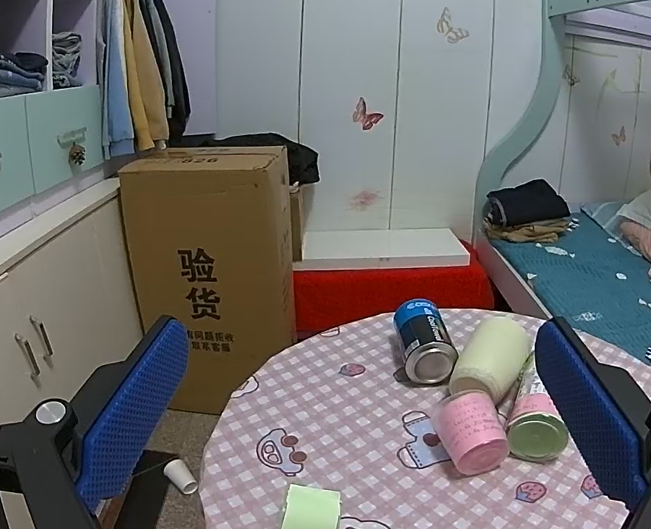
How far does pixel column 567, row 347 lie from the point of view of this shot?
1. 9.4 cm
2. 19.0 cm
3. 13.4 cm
1. 9.4 cm
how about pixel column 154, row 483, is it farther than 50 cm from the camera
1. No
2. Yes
2. Yes
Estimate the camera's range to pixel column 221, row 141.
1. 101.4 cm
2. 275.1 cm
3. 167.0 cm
3. 167.0 cm
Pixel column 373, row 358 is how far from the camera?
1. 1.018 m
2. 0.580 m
2. 0.580 m
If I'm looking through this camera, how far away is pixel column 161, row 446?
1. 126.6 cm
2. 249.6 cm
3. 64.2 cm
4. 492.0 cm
1. 126.6 cm
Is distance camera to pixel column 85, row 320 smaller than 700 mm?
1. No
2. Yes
1. No
